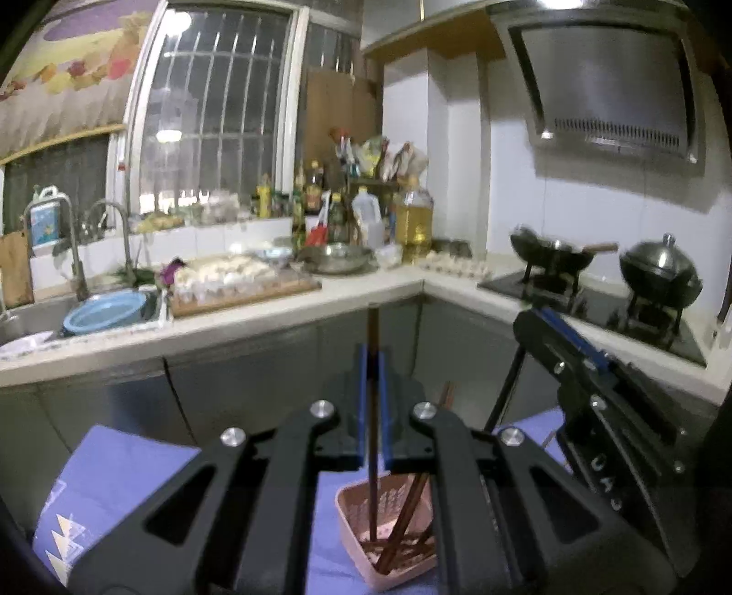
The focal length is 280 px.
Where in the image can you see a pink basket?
(355, 540)

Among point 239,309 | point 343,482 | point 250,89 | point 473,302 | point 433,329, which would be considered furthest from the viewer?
point 250,89

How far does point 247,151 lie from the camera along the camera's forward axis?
112.2 cm

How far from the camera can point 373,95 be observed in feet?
4.16

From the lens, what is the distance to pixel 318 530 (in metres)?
0.24

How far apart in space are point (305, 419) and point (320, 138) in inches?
52.05

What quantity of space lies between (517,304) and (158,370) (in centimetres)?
87.4

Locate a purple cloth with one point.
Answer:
(124, 472)

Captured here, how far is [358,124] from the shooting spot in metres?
1.26

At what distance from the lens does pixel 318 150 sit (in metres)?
1.17

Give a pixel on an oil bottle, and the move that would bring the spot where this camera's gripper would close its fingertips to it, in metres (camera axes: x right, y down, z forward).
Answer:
[413,215], offset (0.165, -0.317, 0.916)

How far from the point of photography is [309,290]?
0.72m

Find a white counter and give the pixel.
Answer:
[357,293]

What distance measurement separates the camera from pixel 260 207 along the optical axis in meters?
1.05

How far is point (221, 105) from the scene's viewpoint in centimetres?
96.2

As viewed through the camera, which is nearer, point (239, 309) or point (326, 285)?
point (239, 309)

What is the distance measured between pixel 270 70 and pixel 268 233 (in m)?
0.88

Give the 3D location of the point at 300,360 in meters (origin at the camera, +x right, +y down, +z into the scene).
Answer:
(-0.170, 0.172, 0.663)

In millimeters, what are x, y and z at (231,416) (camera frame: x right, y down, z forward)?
(-329, 300, 567)

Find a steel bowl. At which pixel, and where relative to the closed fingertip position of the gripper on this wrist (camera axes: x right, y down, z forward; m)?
(336, 259), offset (-0.104, -0.131, 0.756)

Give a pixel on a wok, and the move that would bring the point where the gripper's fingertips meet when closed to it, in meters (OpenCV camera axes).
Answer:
[551, 254], offset (0.511, -0.133, 0.543)

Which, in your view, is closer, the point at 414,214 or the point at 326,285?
the point at 326,285

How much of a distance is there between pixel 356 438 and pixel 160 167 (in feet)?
4.21
